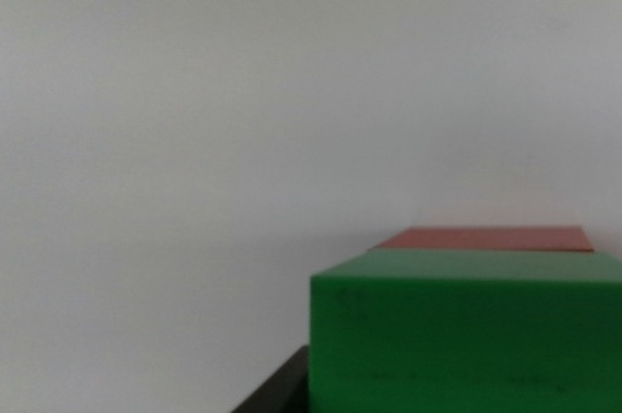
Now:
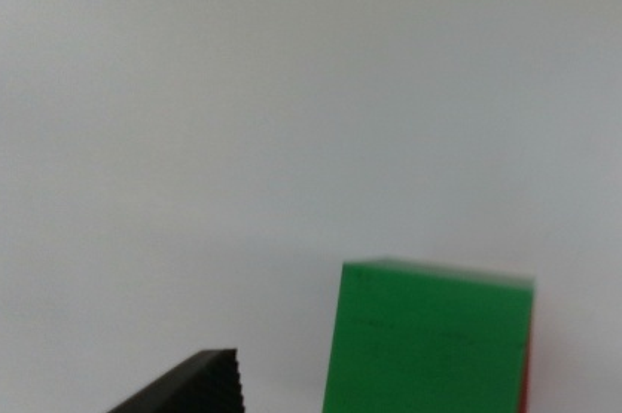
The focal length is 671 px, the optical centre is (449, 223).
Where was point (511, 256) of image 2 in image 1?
[492, 192]
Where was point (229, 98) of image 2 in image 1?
[57, 74]
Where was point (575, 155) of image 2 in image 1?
[546, 30]
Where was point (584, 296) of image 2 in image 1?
[602, 221]
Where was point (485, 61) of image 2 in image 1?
out of view
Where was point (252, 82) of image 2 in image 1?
[79, 43]
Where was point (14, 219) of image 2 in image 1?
out of view
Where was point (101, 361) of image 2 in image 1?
out of view
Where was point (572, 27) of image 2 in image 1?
out of view
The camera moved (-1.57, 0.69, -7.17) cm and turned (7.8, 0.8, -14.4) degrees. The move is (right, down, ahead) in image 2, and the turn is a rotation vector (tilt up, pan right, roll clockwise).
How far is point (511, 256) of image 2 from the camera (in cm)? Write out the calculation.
Match in image 1: (492, 192)
Lens distortion: small
With the camera's turn undone = (492, 192) rotated by (-7.8, -0.8, 14.4) degrees = (478, 293)
Shift in y = 293 − 256 = 37 px
Pixels from centre = 293 − 223 = 70 px
Depth = (focal length × move down − pixels from centre × move ahead) / shift = (671 × 0.69 − 70 × (-7.17)) / 37 = (462.99 − (-501.9)) / 37 = 964.89 / 37 = 26.1 cm
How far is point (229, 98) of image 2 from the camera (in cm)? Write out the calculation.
Match in image 1: (57, 74)
Lens distortion: small
With the camera's turn undone = (57, 74) rotated by (-7.8, -0.8, 14.4) degrees = (94, 75)
Shift in x = 94 − 229 = -135 px
Pixels from centre = 94 − 449 = -355 px
Depth = (focal length × move right − pixels from centre × move ahead) / shift = (671 × (-1.57) − (-355) × (-7.17)) / (-135) = (-1053.47 − 2545.35) / (-135) = -3598.82 / (-135) = 26.7 cm
